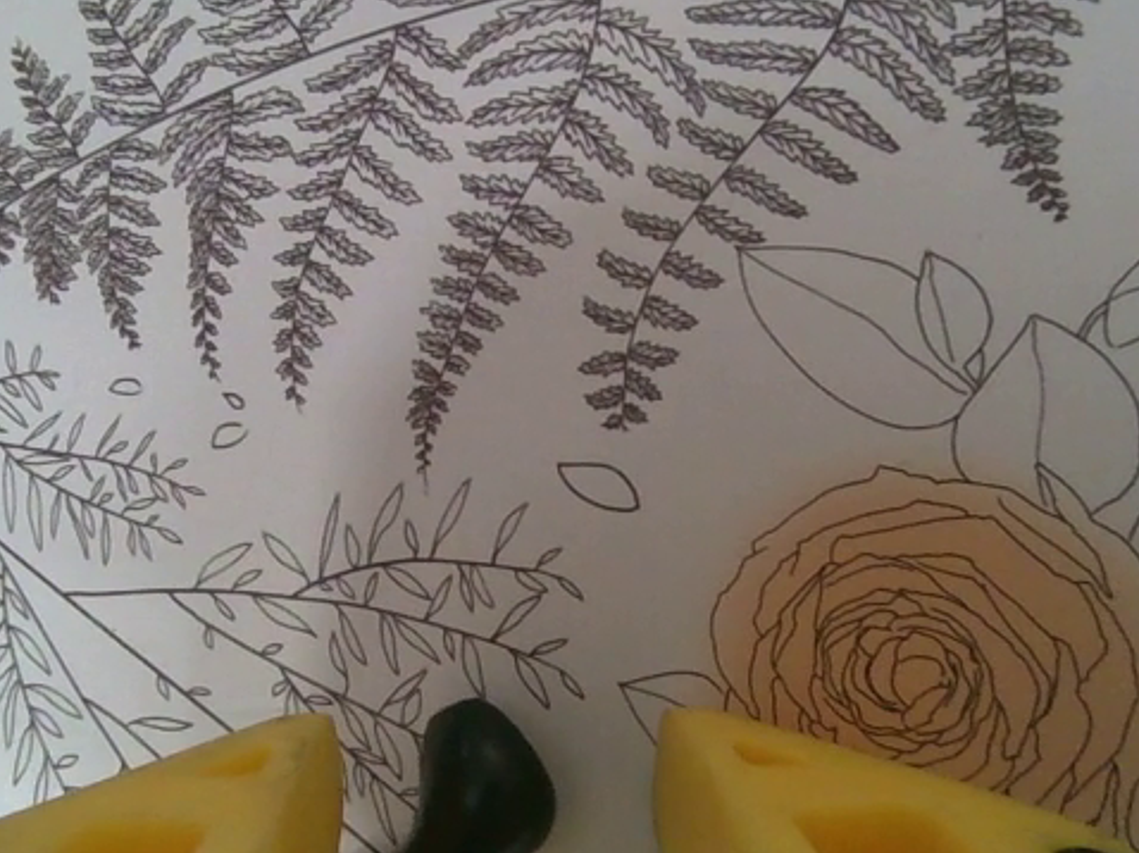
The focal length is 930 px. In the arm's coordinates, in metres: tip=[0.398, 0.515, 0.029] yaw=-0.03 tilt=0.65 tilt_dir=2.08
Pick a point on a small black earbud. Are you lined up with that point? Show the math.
Small black earbud: pixel (480, 792)
Going straight down, the gripper lands at: (502, 752)
Gap right in the image ≈ -0.002 m
Gap up in the image ≈ -0.003 m
Image right, in the arm's axes = (cos(yaw), sin(yaw)) = (cos(-0.03), sin(-0.03)) = (1.000, -0.030)
Image up, in the arm's axes = (-sin(yaw), cos(yaw)) = (0.030, 1.000)
Move = gap right · image right + gap up · image up = -0.002 · (1.000, -0.030) + (-0.003) · (0.030, 1.000) = (-0.002, -0.003) m
New position = tip + move = (0.398, 0.515) + (-0.002, -0.003) = (0.396, 0.512) m
Length of the move = √((-0.002)² + (-0.003)²) = 0.004 m
Lined up (within 0.02 m)? 0.004 < 0.02, so yes
